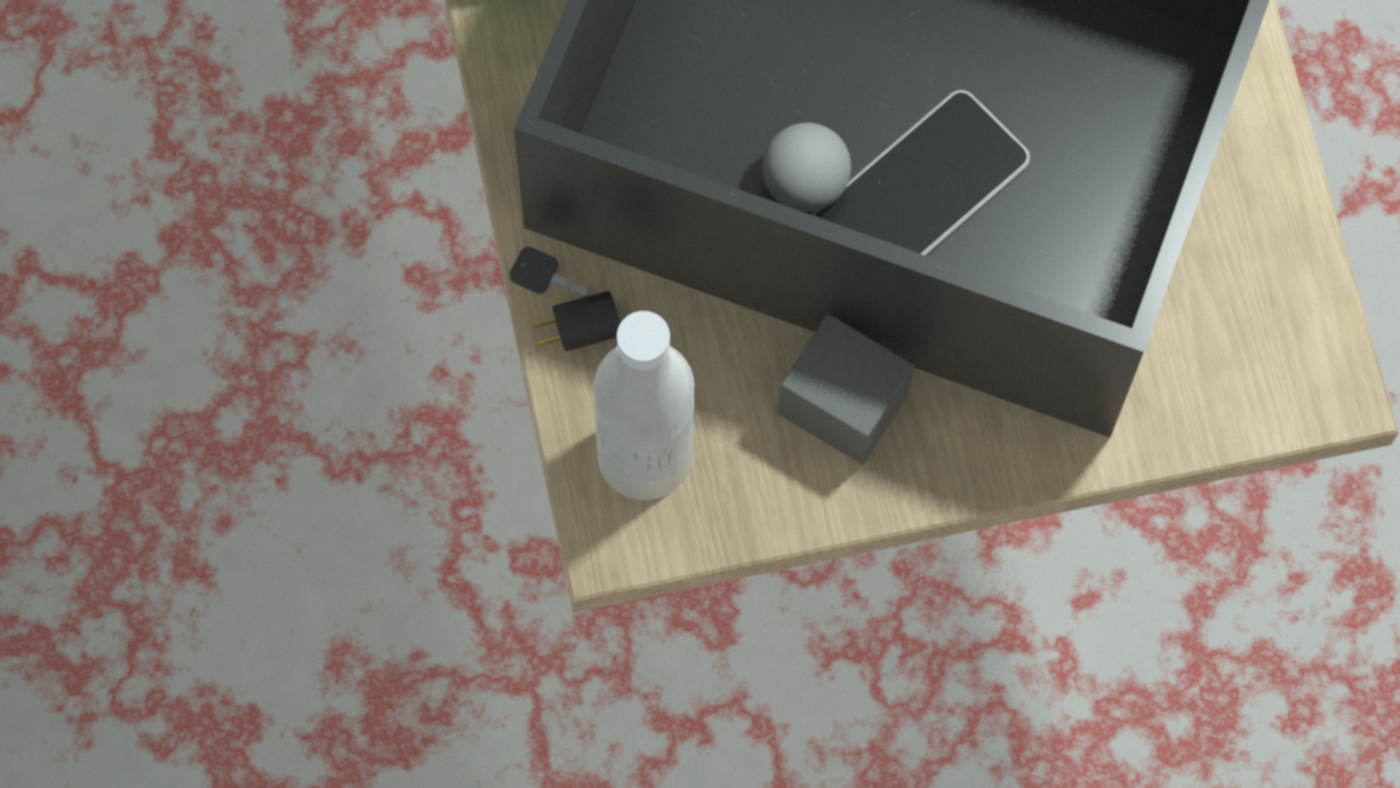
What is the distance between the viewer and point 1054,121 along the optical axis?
2.39 meters

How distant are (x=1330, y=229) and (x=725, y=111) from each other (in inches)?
15.72

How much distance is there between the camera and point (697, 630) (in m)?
3.21

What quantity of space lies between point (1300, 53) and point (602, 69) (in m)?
1.18

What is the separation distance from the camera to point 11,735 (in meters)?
3.17

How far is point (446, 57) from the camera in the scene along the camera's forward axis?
11.059 feet

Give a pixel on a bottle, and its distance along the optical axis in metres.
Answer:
[644, 411], 2.166 metres

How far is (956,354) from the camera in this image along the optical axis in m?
2.29

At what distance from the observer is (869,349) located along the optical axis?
228.4 centimetres

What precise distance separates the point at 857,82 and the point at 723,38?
3.66 inches

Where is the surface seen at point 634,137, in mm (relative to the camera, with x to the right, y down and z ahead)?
(-43, -167, 2388)

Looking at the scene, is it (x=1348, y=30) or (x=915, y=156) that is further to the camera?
(x=1348, y=30)

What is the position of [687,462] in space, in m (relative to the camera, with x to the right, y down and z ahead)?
(-0.008, 0.043, 2.293)

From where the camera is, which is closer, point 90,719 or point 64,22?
point 90,719

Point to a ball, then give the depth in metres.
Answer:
(806, 167), 2.324 metres

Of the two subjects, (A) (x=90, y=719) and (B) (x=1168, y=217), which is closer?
(B) (x=1168, y=217)

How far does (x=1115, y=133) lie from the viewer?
2.39 meters

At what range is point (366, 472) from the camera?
3.25m

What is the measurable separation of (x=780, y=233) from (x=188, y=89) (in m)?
1.27
